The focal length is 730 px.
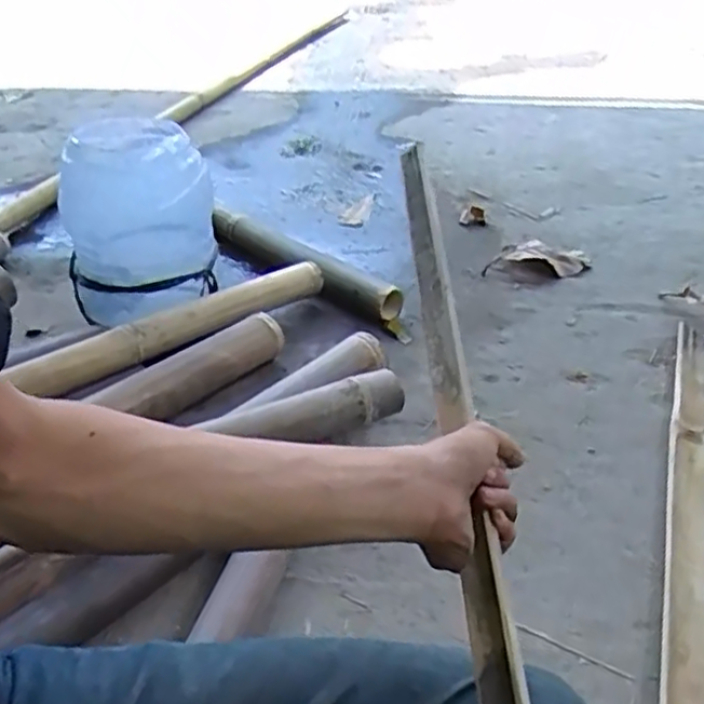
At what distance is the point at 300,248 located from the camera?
4.720 ft

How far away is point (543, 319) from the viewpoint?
128.3cm

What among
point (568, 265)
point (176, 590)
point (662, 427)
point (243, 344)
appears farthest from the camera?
point (568, 265)

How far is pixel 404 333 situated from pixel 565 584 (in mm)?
551

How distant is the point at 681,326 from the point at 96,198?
97.1cm

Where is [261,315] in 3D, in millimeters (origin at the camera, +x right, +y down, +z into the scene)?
(-148, -60, 1189)

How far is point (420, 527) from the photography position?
43.5cm

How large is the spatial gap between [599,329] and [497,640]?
2.928 feet

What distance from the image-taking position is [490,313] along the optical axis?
1.31 meters

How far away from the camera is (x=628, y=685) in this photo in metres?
0.72

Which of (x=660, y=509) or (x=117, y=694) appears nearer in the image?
(x=117, y=694)

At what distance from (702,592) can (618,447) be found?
24.9cm

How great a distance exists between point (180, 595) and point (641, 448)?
0.63 m

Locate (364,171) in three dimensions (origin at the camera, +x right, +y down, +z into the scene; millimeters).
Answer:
(32, -466, 1869)

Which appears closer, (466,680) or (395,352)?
(466,680)

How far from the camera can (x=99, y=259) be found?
1.18 metres

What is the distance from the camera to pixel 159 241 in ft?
4.35

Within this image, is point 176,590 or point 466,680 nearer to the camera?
point 466,680

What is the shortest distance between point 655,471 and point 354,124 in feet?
5.30

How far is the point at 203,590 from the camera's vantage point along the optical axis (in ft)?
2.78

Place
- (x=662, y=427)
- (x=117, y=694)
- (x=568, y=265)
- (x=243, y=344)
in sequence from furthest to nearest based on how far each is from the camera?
1. (x=568, y=265)
2. (x=243, y=344)
3. (x=662, y=427)
4. (x=117, y=694)

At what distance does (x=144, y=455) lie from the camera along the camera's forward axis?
435 millimetres

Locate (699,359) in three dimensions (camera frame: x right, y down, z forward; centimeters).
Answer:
(53.4, 1.1, 112.8)
